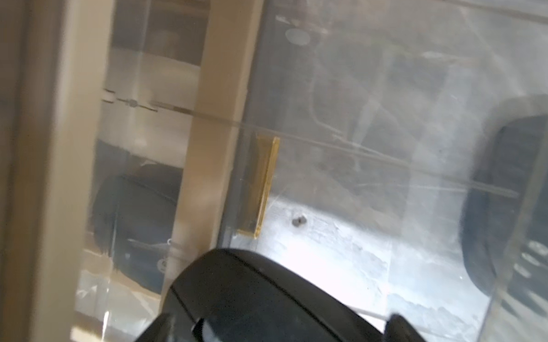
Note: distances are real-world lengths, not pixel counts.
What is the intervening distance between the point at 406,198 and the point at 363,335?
0.337ft

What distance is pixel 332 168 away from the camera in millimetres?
200

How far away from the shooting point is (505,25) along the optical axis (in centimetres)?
16.8

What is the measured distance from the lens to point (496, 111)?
175mm

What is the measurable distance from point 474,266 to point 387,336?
0.430 feet

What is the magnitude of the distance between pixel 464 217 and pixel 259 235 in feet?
0.424

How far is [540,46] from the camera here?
0.166m

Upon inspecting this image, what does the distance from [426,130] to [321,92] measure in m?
0.067

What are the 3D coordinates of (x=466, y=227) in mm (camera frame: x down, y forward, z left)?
(31, 187, -116)

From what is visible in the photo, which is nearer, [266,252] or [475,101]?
[475,101]

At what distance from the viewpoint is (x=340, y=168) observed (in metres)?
0.199

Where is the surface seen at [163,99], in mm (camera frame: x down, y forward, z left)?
(-48, 219, 78)

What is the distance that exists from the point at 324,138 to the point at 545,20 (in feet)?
0.439

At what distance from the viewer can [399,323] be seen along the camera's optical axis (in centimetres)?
9.0

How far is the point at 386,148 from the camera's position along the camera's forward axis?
0.191m

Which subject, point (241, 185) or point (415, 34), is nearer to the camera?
point (415, 34)

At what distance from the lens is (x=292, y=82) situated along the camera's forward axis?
198mm

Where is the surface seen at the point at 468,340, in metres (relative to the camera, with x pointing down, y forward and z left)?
(0.098, 0.196, -0.121)

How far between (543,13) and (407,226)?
0.436 feet

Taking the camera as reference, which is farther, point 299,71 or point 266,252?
point 266,252

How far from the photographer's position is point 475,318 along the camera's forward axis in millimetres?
193
